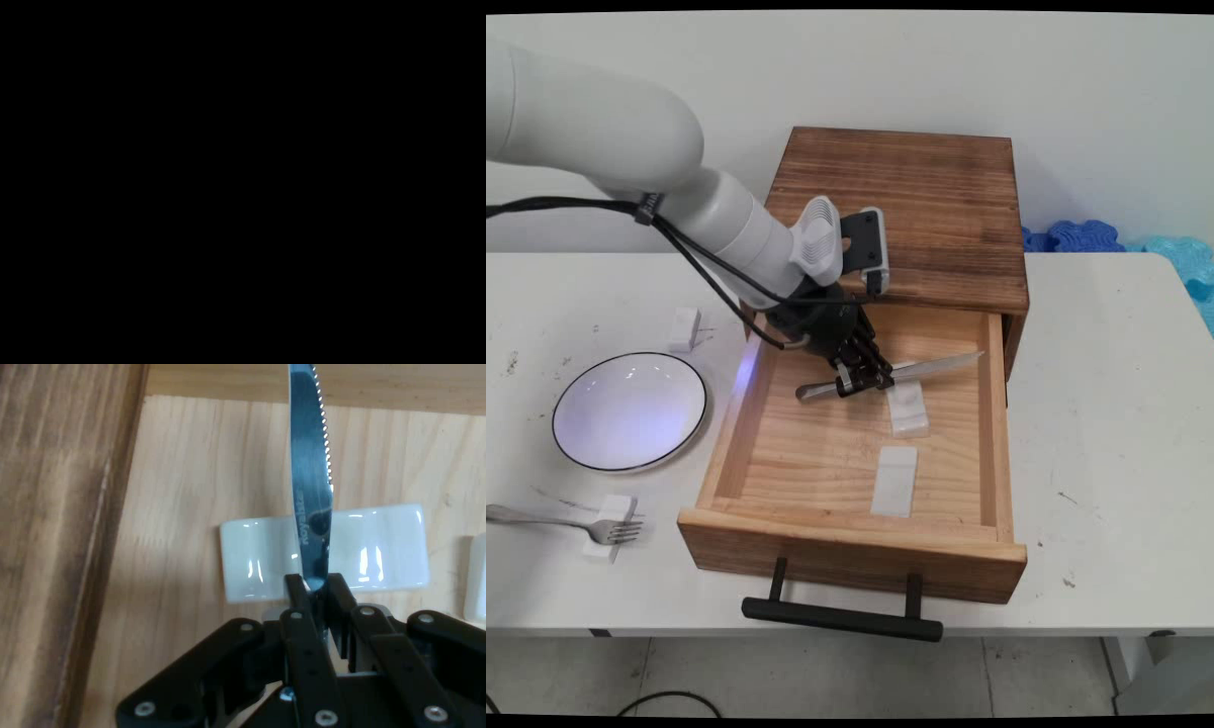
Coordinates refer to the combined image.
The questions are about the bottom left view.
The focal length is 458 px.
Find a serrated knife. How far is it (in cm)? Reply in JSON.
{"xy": [310, 484], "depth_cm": 17.7}
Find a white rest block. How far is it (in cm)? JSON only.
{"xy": [254, 556], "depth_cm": 22.5}
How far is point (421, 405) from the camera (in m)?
0.24
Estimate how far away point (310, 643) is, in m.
0.12
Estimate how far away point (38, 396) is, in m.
0.16
